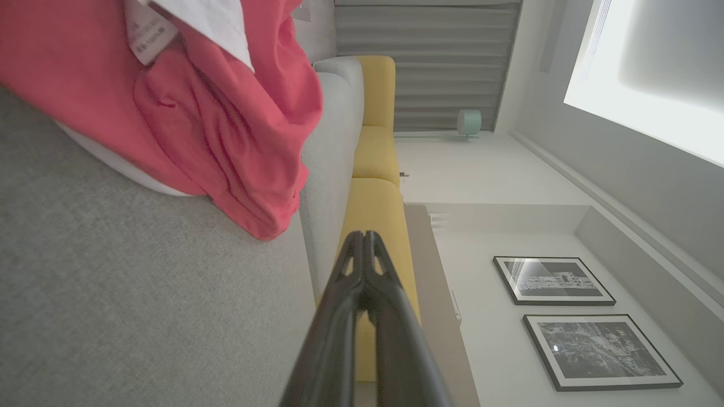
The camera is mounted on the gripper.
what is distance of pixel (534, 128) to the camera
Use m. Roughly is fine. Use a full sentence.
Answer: Relative to the camera, pixel (534, 128) sits at a depth of 3.3 m.
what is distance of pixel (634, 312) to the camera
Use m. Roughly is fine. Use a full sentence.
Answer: Relative to the camera, pixel (634, 312) sits at a depth of 1.6 m.
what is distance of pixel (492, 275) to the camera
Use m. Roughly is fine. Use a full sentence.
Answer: Relative to the camera, pixel (492, 275) sits at a depth of 1.9 m.
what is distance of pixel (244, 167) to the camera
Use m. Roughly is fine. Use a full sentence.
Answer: Relative to the camera, pixel (244, 167) sits at a depth of 0.2 m.
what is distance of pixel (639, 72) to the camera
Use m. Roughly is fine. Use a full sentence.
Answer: Relative to the camera, pixel (639, 72) sits at a depth of 1.9 m.
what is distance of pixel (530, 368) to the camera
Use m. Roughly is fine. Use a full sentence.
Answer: Relative to the camera, pixel (530, 368) sits at a depth of 1.3 m.
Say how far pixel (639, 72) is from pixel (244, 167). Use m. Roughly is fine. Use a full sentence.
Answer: The real-world distance between pixel (639, 72) and pixel (244, 167) is approximately 2.9 m.
